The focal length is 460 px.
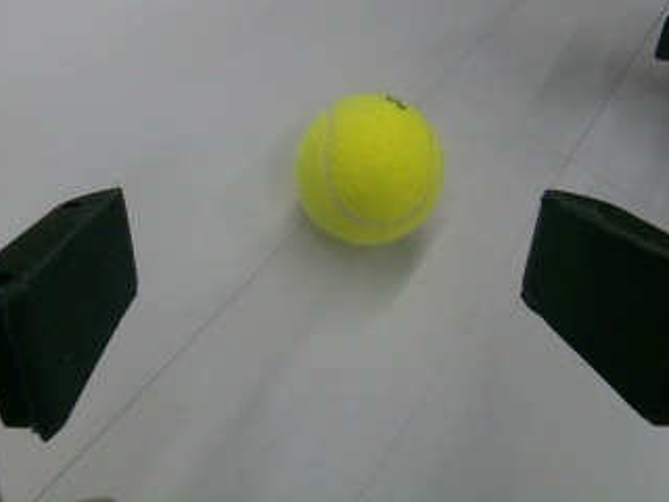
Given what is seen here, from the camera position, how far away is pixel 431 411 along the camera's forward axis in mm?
197

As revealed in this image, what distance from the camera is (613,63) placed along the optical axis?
0.348m

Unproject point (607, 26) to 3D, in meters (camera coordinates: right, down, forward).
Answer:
(0.214, -0.177, 0.371)

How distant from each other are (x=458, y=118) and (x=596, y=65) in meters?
0.134

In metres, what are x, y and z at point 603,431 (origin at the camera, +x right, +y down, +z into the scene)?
(0.118, 0.080, 0.207)

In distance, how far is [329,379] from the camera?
7.66 inches

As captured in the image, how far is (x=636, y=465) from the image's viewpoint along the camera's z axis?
0.203 m

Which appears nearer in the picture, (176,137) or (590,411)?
(590,411)

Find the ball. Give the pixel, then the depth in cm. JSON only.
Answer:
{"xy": [371, 168], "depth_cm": 17.9}

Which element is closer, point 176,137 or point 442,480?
point 442,480

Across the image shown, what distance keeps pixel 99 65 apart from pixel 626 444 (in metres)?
0.331

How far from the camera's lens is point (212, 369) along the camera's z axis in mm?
187

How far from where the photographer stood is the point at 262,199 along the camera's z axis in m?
0.232

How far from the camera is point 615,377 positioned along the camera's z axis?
0.078 m

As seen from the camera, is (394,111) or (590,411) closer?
(394,111)

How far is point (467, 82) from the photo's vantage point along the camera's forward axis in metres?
0.307

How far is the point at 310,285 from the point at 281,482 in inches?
3.31

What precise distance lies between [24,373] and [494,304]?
0.207 m
